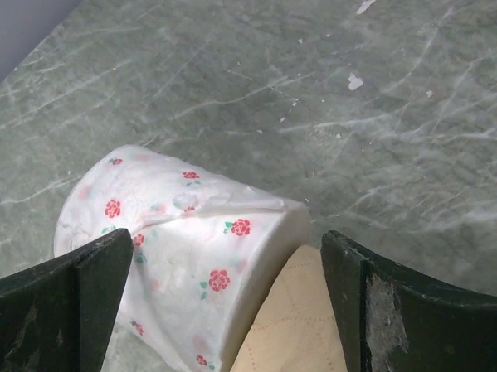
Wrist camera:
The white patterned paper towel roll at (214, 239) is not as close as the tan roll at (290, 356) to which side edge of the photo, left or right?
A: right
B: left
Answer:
A
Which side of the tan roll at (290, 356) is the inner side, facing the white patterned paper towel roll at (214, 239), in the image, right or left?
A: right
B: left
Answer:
B
